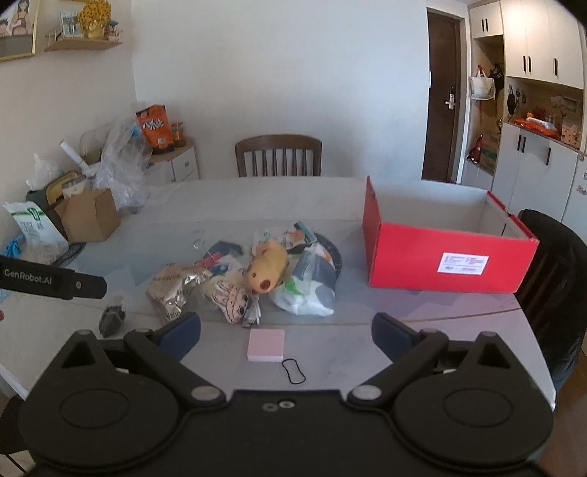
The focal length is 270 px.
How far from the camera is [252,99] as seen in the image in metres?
1.275

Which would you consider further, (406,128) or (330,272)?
(406,128)

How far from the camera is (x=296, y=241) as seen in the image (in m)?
0.505

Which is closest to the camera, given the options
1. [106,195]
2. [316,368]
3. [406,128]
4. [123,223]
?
[316,368]

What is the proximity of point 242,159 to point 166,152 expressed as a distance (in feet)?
1.356

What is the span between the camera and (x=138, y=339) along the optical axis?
0.259ft

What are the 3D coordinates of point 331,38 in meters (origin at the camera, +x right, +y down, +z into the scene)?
(0.217, -1.065, 1.055)

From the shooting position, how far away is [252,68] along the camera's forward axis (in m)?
1.175

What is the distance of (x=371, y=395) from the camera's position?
5.6cm

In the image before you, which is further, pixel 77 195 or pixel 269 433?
pixel 77 195

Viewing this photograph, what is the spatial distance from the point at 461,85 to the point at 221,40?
2737 mm

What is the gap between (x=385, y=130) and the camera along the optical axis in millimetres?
1319

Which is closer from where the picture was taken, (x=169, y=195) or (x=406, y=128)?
(x=169, y=195)

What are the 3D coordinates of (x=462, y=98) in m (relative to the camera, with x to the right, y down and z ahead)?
(2.006, -1.746, 2.304)

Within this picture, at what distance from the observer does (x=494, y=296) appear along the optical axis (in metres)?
0.359

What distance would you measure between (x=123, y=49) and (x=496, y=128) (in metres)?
3.233

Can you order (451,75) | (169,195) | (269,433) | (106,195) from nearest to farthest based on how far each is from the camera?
(269,433)
(106,195)
(169,195)
(451,75)

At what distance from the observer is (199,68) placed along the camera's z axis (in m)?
1.169

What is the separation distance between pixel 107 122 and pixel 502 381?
1567 millimetres

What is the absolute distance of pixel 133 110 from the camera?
1245 mm

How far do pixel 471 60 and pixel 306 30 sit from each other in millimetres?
2380

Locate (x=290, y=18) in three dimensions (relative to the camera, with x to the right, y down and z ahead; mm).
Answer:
(7, -1165, 1003)

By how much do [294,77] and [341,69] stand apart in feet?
0.819
